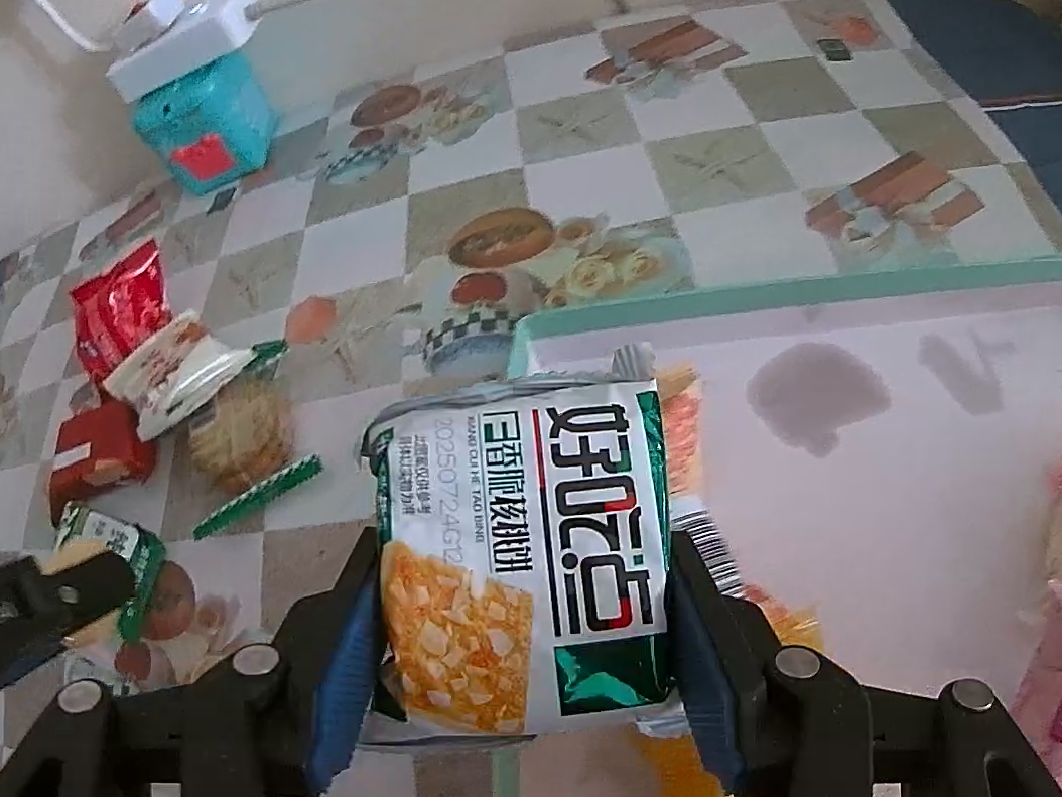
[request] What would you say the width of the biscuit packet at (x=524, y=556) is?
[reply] ~47 mm
